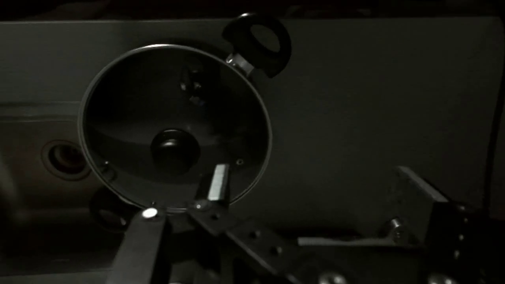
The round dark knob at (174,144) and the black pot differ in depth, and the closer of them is the round dark knob.
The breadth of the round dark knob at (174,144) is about 2.2 inches.
